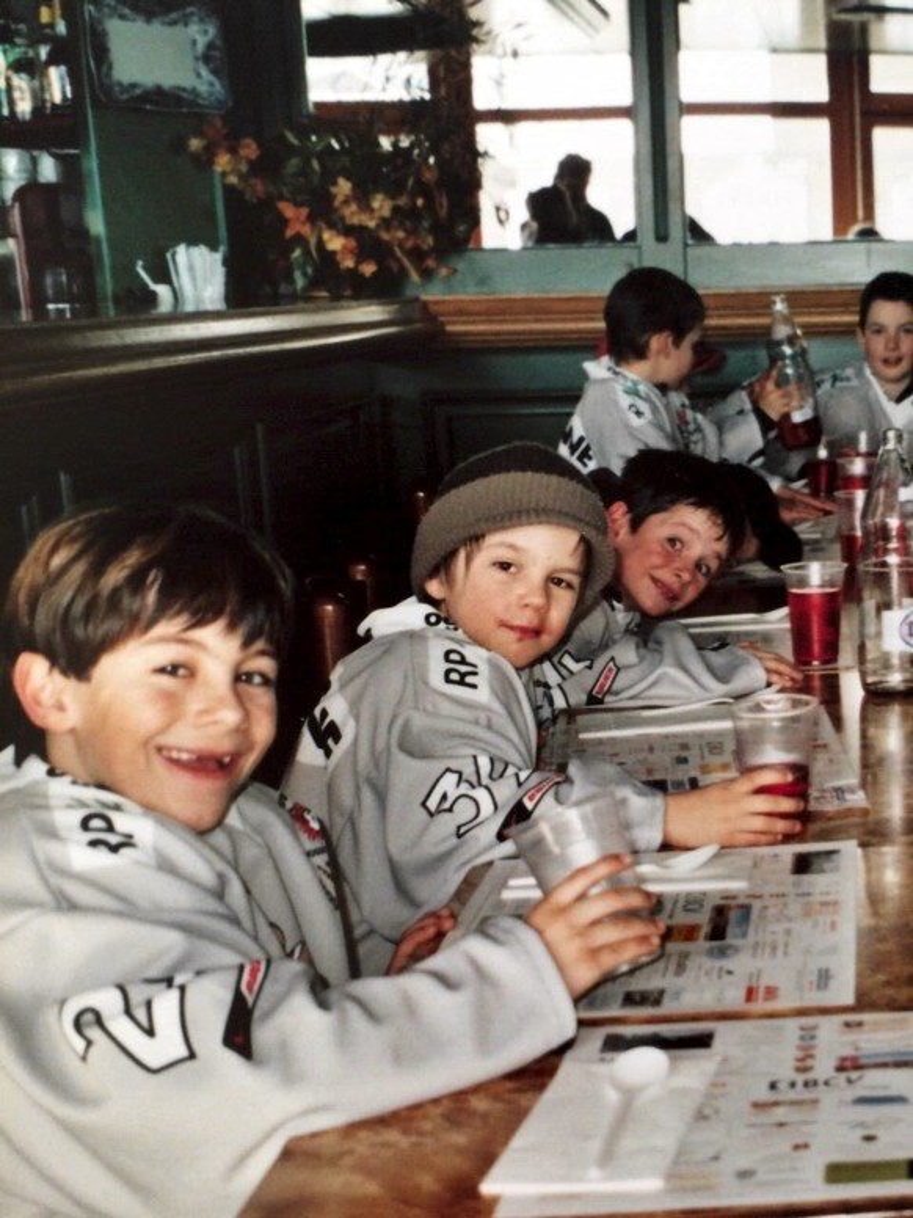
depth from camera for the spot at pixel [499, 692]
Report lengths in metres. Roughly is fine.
From where the picture was taken, the spot at pixel [499, 692] is about 2.3 meters away.
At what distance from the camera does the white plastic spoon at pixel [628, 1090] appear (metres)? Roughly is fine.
Relative to the camera, the white plastic spoon at pixel [628, 1090] sits at a depth of 1.5 meters.
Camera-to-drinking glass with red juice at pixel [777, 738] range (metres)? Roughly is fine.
Relative to the camera, the drinking glass with red juice at pixel [777, 738] sits at a depth of 2.1 meters.
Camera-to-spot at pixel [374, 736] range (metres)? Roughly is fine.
Along the camera's viewing axis, the spot at pixel [374, 736] is 2.3 meters out.
